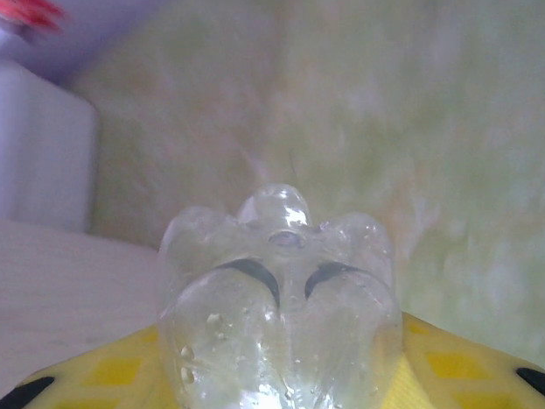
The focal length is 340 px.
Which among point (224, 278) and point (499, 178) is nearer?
point (224, 278)

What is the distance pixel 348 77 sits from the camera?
0.32m

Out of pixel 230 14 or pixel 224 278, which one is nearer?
pixel 224 278

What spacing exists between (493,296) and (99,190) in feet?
1.43

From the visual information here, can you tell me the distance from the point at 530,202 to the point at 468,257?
58mm

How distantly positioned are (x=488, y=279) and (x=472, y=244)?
27 millimetres

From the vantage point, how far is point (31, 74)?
38.9 cm

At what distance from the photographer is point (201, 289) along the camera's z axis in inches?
2.52

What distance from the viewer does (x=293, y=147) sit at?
329 mm

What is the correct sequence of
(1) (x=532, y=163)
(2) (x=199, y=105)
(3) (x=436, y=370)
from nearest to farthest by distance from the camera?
(3) (x=436, y=370) < (1) (x=532, y=163) < (2) (x=199, y=105)

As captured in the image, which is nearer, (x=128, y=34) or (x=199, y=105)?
(x=199, y=105)

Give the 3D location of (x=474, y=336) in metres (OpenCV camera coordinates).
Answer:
(0.146, 0.095, 0.242)

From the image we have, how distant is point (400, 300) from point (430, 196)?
0.09 m

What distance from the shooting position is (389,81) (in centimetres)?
30.0

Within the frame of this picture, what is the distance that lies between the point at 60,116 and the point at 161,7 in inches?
7.53

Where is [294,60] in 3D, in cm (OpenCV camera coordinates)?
(2.2, -14.6, 34.5)

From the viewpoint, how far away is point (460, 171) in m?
0.26

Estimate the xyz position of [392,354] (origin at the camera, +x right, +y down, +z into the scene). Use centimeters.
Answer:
(2.4, 3.1, 6.9)

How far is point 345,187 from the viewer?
30.1cm

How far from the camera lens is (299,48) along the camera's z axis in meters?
0.34

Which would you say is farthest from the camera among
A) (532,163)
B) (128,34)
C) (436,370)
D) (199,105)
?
(128,34)

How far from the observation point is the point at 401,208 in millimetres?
278

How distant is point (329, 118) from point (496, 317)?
0.21m
